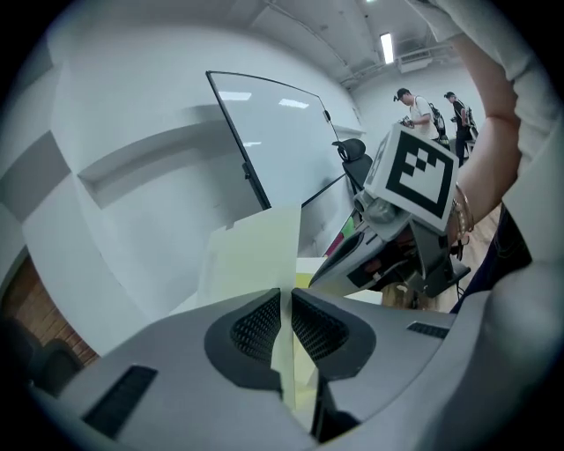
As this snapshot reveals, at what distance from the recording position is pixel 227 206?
30.40 inches

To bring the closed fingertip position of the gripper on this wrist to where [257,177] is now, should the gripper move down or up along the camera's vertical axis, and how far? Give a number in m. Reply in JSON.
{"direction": "up", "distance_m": 0.262}

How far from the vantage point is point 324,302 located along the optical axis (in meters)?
0.077

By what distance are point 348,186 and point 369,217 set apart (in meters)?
2.196

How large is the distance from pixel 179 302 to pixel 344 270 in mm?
836

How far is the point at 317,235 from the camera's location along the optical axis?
134.5 cm

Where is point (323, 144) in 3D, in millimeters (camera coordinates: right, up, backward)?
(339, 659, -986)

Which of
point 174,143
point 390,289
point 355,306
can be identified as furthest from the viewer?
point 390,289

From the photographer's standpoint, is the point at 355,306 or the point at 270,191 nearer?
the point at 355,306

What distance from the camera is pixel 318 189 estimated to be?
885mm

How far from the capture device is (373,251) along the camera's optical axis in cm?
9.5

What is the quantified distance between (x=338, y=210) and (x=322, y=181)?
2.959 ft

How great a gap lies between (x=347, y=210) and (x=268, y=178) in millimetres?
1659

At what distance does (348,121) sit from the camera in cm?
215.9

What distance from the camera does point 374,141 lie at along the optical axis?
3.402 meters

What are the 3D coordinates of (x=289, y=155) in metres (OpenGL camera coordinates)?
(0.037, 0.395, -0.715)

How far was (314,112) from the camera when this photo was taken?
0.948 metres

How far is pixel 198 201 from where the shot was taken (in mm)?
661

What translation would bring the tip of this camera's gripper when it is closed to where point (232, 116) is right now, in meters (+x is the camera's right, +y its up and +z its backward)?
(-0.240, 0.545, -0.379)

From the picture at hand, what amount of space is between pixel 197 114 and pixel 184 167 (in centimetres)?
29.4

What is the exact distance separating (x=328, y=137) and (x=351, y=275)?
130.9cm

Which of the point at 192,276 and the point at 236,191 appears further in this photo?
the point at 236,191

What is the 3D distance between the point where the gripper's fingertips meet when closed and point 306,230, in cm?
113.4

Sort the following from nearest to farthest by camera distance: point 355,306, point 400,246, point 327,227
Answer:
point 355,306
point 400,246
point 327,227

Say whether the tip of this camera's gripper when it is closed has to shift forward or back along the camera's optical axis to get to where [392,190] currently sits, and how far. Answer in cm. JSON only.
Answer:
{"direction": "back", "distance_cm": 3.7}

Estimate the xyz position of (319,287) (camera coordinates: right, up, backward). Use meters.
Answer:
(0.040, -0.071, -0.137)

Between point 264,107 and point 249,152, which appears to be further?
point 264,107
